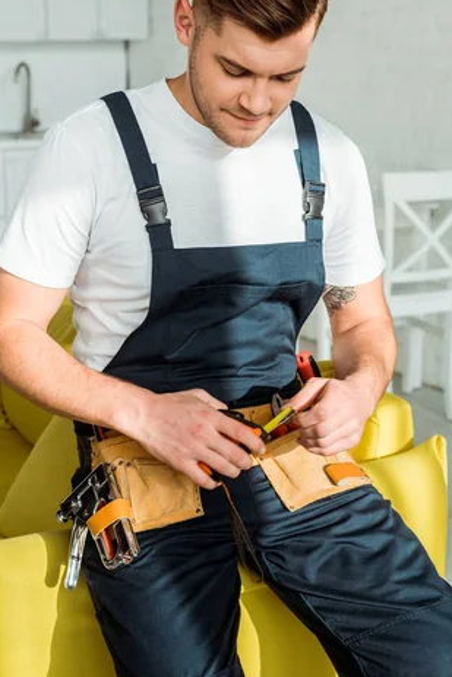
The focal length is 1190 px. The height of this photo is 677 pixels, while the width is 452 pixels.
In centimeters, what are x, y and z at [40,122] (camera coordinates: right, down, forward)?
(-104, -122, 663)

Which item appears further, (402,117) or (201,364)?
(402,117)

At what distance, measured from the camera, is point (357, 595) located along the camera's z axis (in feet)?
5.07

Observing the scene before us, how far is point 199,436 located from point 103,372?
24 centimetres

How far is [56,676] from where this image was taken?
5.30ft

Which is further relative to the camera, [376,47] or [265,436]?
[376,47]

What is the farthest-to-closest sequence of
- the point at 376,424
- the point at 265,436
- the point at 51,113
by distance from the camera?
the point at 51,113, the point at 376,424, the point at 265,436

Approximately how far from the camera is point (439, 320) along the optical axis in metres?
4.71

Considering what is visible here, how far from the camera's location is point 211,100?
63.4 inches

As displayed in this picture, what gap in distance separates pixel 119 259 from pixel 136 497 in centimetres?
33

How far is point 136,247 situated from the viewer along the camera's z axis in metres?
1.65

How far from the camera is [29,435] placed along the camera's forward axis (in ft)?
8.69

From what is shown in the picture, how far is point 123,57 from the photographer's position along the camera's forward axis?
6877 mm

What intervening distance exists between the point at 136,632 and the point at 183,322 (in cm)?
44

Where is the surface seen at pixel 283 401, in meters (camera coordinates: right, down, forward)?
(0.08, 0.09, 1.72)

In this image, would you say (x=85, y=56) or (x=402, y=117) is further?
(x=85, y=56)

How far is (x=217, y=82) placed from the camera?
1.59 metres

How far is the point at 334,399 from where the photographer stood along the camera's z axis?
162 cm

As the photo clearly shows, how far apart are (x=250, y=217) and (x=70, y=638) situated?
2.09ft

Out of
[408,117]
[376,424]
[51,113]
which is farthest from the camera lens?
[51,113]

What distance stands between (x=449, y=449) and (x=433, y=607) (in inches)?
96.1

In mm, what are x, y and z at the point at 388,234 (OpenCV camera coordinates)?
(565, -361, 4133)

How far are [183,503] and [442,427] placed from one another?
2.70m
